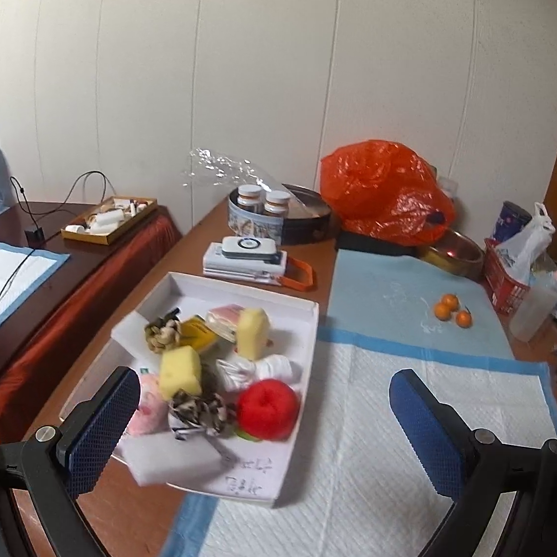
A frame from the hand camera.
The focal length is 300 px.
After turning this image a quarter turn counterclockwise, is the yellow sponge block seen at <181, 373> above or below the round red plush ball? below
To get the yellow sponge block seen at <181, 373> more centred, should the arm rotate the camera a bit right? no
Of the two sideways gaps around the shallow white cardboard tray seen at <190, 283>, is the gap to the left border the larger one? no
